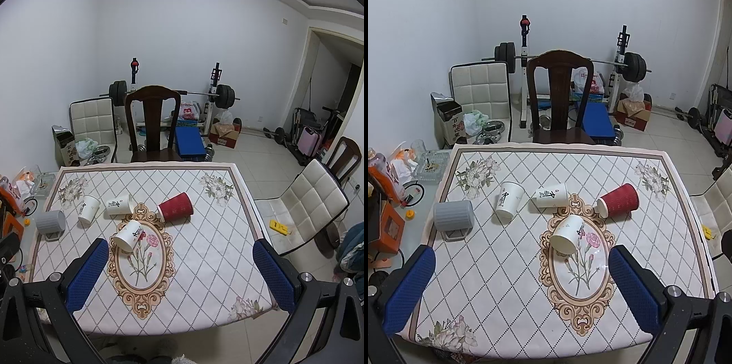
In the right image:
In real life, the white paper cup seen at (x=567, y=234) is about 10.9 centimeters long.
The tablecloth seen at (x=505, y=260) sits 52.7 centimeters from the camera.
